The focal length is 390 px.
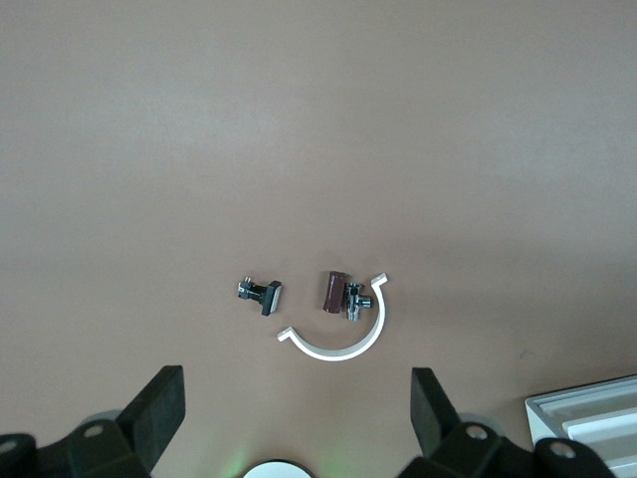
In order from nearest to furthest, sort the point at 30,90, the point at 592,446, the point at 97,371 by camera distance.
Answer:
1. the point at 592,446
2. the point at 30,90
3. the point at 97,371

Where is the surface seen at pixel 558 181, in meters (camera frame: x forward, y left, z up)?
(0.583, -0.361, 0.094)

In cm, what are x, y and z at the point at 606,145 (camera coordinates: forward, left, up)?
(57.3, -42.7, 14.6)

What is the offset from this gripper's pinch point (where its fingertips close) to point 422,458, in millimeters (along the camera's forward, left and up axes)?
(-76, -34, 13)

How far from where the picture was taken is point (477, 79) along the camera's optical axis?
0.56 m

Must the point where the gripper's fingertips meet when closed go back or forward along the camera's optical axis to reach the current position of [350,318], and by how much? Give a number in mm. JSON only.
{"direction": "forward", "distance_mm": 444}

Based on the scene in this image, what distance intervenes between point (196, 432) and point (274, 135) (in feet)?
1.71

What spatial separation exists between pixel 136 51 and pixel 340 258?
0.43 metres

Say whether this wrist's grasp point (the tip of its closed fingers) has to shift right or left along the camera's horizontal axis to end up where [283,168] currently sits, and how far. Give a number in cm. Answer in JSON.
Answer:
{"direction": "left", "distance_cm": 4.8}

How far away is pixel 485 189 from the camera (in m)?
0.59

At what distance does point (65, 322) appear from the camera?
0.64m

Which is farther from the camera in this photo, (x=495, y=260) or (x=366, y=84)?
(x=495, y=260)

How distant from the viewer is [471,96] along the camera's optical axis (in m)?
0.56

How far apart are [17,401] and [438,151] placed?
81.8 centimetres

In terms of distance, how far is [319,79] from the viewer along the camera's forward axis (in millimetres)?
564

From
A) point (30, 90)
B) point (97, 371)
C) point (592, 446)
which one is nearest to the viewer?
point (592, 446)

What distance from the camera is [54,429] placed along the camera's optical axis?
26.44 inches

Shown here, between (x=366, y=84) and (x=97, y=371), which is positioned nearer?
(x=366, y=84)

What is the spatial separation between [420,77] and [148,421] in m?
0.57

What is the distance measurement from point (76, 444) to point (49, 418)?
74.7cm

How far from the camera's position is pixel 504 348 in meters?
0.63

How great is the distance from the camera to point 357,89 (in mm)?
565

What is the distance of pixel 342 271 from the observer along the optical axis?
613 millimetres

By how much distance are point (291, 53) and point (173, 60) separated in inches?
6.82

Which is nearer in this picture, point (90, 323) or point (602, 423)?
point (602, 423)

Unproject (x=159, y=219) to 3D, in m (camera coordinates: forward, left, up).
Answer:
(0.605, 0.254, 0.037)

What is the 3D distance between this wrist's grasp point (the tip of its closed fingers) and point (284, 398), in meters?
0.53
